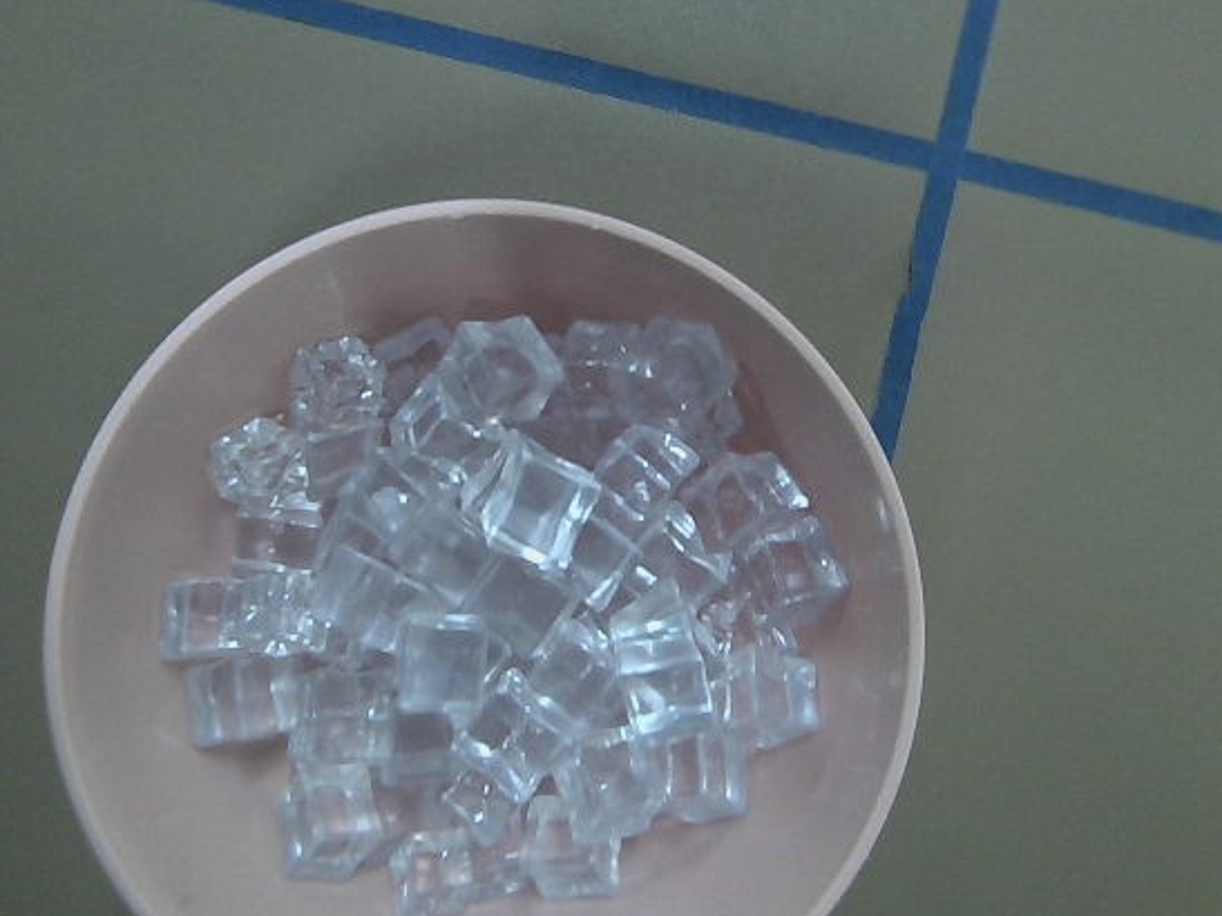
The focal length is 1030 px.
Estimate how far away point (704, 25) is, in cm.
33.4
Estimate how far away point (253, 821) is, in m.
0.281
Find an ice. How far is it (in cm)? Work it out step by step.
Location: (568, 872)
Edges: (523, 847), (617, 847)
Apparent span = 617 - 523 = 94 px
Real span ≈ 2.6 cm
Depth = focal length · real span / apparent span = 1030 · 2.6 / 94 = 28.5 cm
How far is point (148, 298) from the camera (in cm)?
33.0
